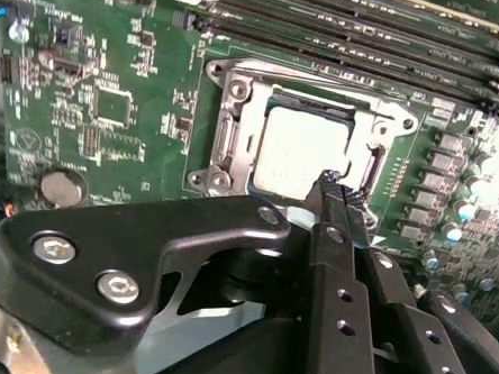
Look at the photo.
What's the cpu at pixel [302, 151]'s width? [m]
I'd estimate 0.042 m.
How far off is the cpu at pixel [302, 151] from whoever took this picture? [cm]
21.5 cm.
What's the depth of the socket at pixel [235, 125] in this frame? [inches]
8.3 in from the camera.
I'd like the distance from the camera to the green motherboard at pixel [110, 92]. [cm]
Maybe 20.9 cm.
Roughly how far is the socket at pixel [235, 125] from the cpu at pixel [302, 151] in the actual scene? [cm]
Best guess: 3.4 cm.
